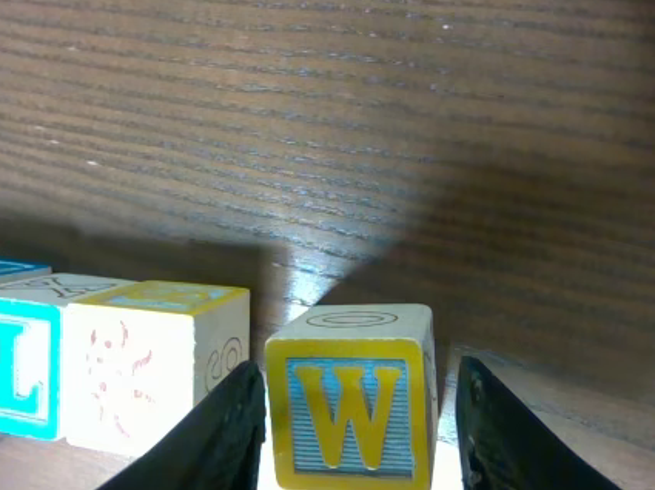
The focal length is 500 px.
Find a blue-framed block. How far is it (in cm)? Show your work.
Pixel: (8, 401)
Edges: (5, 431), (7, 299)
Size in the image = √((7 − 5)² + (431 − 299)²) = 132 px
Physical size ≈ 2.9 cm
Depth = focal length × physical size ÷ size in the image = 500 × 2.9 ÷ 132 = 11.0 cm
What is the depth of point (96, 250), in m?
0.136
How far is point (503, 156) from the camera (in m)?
0.112
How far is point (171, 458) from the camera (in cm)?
6.2
